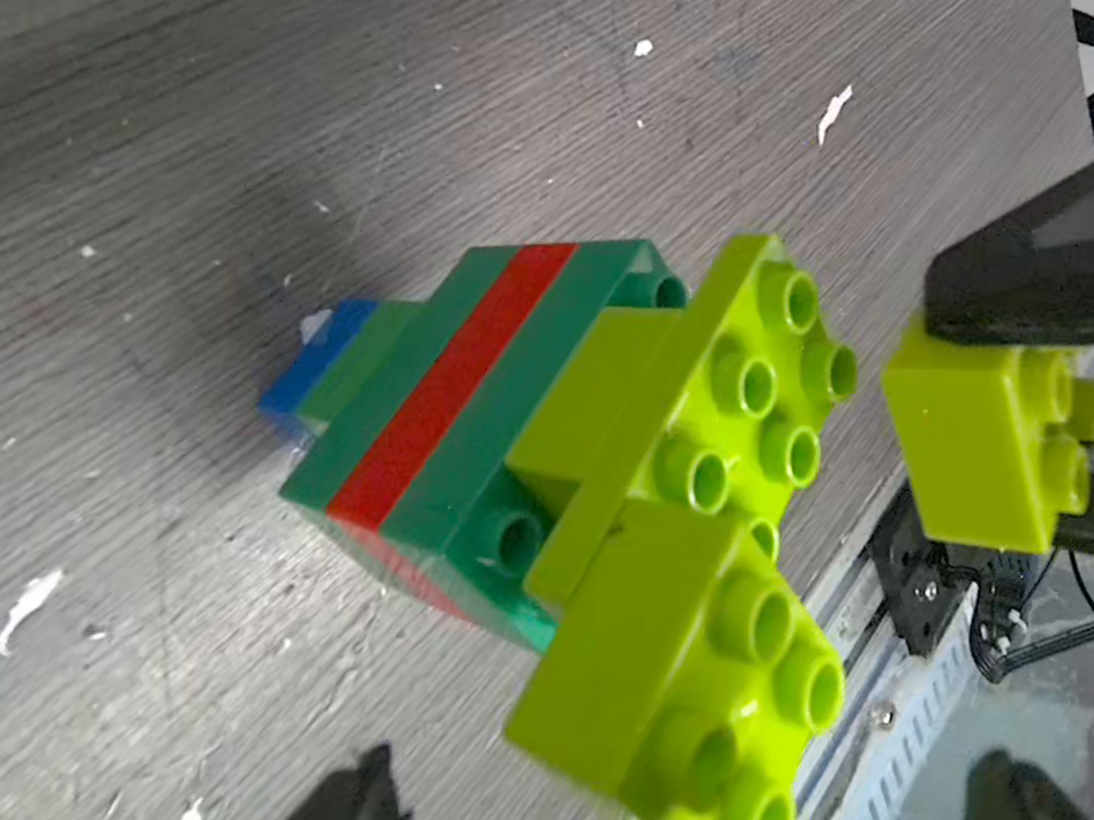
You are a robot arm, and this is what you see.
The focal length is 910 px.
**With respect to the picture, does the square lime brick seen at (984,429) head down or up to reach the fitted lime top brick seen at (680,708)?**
down

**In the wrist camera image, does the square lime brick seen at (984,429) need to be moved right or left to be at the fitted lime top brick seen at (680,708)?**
left

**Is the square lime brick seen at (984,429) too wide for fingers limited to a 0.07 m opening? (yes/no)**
no

